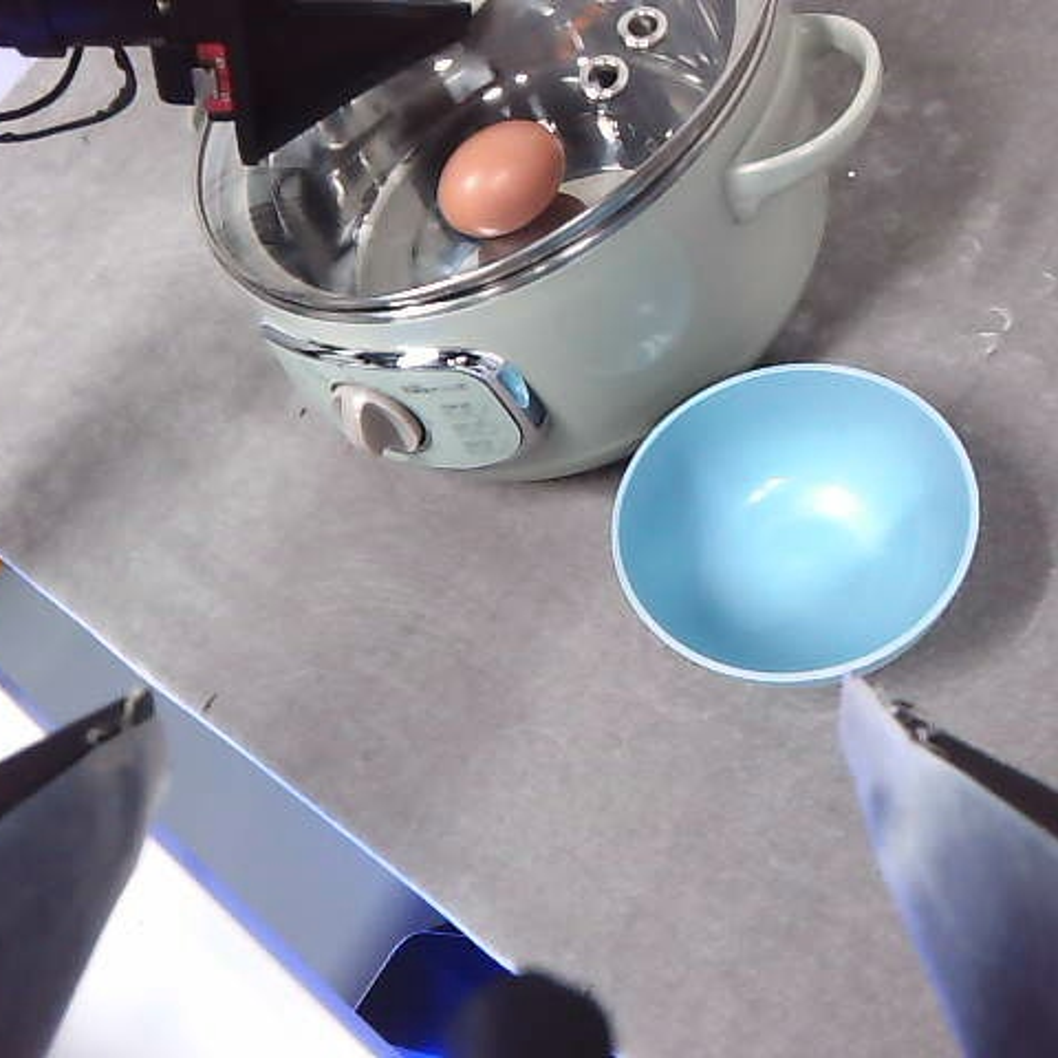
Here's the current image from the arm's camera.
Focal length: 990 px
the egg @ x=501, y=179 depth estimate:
41.8 centimetres
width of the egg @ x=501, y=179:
5.3 centimetres
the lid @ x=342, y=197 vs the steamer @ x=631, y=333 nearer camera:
the steamer
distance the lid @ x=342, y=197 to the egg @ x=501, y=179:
8.5 centimetres
